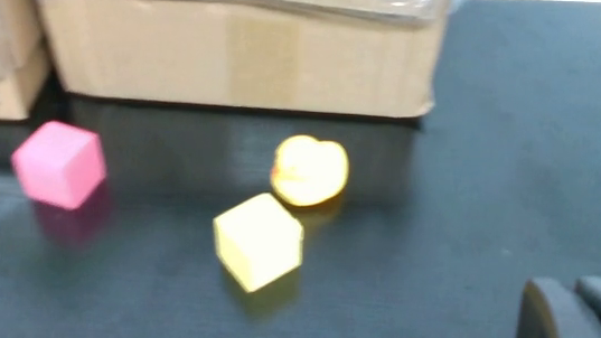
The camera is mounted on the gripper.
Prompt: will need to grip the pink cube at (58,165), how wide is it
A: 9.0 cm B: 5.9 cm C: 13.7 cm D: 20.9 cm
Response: B

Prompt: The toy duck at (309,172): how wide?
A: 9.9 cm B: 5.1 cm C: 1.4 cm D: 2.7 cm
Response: B

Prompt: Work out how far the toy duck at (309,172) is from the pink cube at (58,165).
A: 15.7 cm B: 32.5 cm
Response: A

